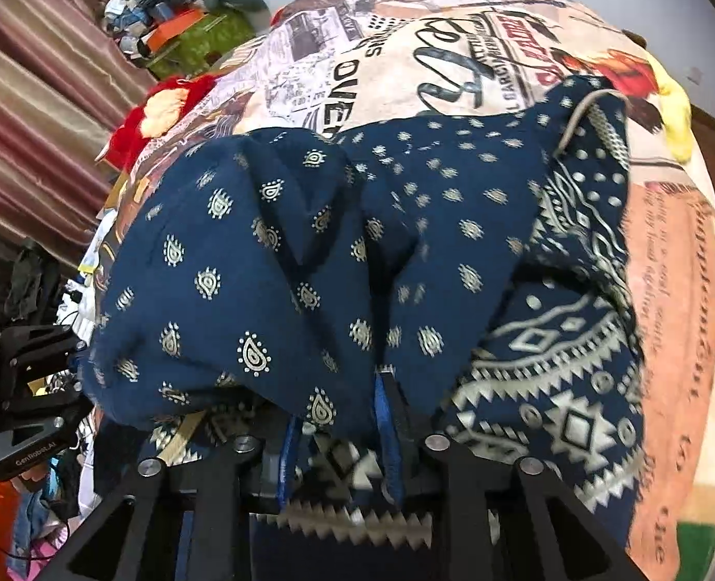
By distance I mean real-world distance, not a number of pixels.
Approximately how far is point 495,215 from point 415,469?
12.9cm

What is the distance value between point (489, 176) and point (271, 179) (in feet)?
0.40

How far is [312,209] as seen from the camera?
0.393ft

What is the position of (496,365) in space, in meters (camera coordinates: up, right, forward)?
(-0.036, 0.068, 0.141)

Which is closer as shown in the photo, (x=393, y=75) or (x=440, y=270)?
(x=440, y=270)

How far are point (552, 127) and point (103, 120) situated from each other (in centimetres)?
197.9

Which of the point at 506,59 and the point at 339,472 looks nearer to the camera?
the point at 339,472

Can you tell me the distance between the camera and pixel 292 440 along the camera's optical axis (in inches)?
3.19

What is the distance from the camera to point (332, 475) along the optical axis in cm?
11.2

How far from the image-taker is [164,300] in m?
0.09

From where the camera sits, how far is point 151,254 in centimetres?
10.3

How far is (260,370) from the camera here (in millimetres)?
90

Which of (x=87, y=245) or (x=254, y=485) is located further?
(x=87, y=245)

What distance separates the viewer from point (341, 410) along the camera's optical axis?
0.10 m

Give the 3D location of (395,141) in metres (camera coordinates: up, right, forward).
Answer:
(0.117, 0.031, 0.231)

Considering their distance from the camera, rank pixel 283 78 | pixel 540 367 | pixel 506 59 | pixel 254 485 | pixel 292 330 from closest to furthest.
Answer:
1. pixel 254 485
2. pixel 292 330
3. pixel 540 367
4. pixel 506 59
5. pixel 283 78

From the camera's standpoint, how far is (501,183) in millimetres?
160

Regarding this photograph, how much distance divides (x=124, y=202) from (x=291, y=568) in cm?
50.7

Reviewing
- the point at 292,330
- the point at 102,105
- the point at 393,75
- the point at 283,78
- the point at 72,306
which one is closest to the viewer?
the point at 292,330

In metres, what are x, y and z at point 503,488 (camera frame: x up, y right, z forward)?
(-0.047, 0.036, 0.060)

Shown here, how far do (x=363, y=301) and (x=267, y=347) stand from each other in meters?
0.04

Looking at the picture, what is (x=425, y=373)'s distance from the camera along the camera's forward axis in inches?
5.06

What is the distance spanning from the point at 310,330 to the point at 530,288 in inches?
5.35
